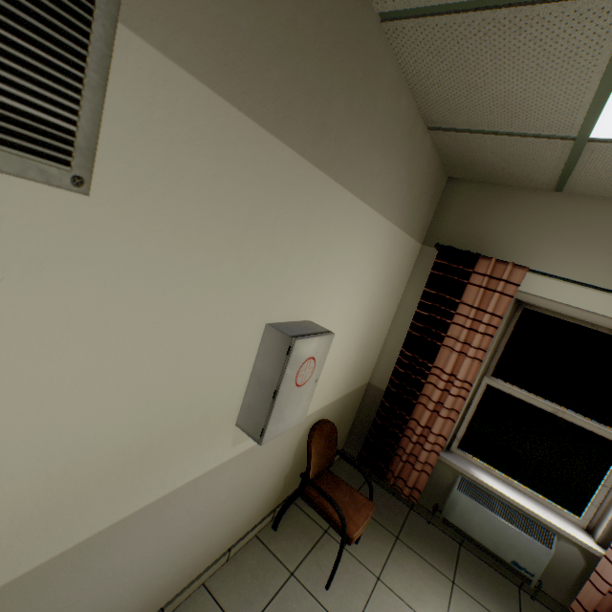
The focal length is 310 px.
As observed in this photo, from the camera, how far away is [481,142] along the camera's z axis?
2.13 m

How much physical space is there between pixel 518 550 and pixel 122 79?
155 inches

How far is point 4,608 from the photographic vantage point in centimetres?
98

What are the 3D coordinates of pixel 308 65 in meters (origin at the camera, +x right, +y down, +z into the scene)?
(0.01, -0.90, 1.14)

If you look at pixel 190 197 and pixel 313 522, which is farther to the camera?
pixel 313 522

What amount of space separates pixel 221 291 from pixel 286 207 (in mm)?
464

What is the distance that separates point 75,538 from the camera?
1.09 m

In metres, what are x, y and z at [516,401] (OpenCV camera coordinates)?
(1.95, 0.88, 2.83)

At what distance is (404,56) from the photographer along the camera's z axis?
154cm

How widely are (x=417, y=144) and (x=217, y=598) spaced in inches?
130

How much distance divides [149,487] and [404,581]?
2.31 metres

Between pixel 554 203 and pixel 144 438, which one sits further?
pixel 554 203

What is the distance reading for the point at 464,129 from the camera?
2.07 meters

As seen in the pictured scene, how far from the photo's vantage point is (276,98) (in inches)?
42.8

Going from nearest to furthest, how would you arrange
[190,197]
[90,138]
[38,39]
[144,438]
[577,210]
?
[38,39], [90,138], [190,197], [144,438], [577,210]

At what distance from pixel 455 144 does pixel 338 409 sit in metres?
2.47

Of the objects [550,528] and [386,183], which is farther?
[550,528]

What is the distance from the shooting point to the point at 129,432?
1.11 meters

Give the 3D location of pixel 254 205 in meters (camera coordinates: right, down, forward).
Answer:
(-0.20, -0.39, 1.19)

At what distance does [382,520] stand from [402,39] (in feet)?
12.0

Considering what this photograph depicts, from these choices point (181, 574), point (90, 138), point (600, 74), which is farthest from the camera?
point (181, 574)

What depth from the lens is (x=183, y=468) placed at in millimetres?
1428

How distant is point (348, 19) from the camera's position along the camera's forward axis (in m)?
1.22
